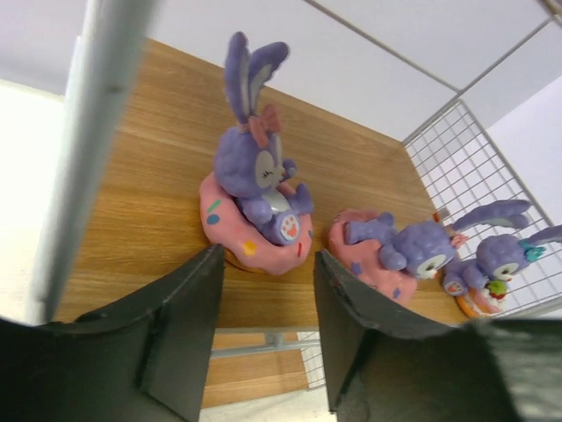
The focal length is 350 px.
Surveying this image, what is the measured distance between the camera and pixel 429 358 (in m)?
0.041

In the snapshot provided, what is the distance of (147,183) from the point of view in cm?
16.1

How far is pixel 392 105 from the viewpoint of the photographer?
0.317m

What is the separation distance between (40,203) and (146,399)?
0.382 m

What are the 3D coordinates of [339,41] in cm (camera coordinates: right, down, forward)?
(4.4, -12.7, 25.1)

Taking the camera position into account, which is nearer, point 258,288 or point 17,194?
point 258,288

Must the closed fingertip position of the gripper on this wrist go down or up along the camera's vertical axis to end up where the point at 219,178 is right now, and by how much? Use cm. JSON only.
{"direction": "up", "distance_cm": 3.2}

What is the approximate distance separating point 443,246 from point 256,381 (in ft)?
0.975

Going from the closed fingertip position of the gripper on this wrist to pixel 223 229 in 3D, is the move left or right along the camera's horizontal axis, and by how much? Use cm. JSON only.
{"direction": "left", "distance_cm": 1.8}

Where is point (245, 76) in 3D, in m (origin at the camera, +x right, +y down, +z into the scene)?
(-0.012, -0.050, 0.123)

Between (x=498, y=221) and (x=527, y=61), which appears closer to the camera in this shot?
(x=498, y=221)

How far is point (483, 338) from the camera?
3.2 centimetres

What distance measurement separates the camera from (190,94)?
8.43 inches

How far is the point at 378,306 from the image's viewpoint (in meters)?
0.084

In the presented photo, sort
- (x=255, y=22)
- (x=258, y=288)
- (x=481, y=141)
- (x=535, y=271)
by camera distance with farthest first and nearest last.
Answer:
1. (x=481, y=141)
2. (x=535, y=271)
3. (x=255, y=22)
4. (x=258, y=288)

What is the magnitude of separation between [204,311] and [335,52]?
221 mm

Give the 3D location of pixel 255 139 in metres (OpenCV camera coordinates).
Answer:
(-0.009, -0.029, 0.134)

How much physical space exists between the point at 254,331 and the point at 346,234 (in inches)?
2.97

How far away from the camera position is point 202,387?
11.6 centimetres

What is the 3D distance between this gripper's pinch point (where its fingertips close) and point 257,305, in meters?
0.026

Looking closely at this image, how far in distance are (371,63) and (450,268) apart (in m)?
0.170

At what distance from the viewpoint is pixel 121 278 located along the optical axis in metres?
0.131

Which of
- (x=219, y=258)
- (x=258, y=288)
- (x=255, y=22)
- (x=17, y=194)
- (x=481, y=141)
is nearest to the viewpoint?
(x=219, y=258)

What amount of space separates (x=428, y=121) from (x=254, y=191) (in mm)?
270

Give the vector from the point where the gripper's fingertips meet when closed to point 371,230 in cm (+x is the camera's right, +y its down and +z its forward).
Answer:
(5.5, -0.8, 4.0)

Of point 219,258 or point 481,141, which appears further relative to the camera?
point 481,141

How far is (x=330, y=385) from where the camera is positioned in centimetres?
9.8
